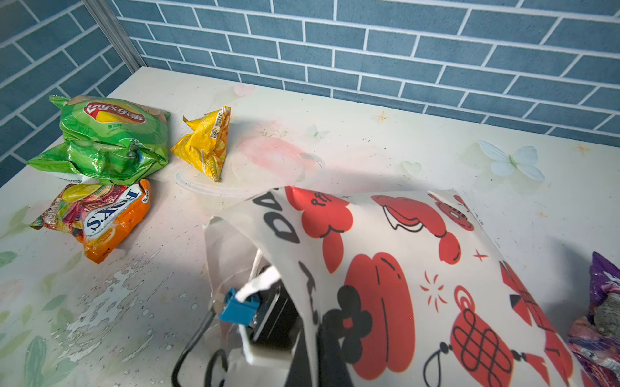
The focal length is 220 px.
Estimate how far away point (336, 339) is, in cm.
7.9
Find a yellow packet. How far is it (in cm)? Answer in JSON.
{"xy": [201, 147], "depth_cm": 35.9}
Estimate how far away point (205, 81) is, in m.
0.543
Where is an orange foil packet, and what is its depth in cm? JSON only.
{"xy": [98, 213], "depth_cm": 30.7}
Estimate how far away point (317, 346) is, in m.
0.075
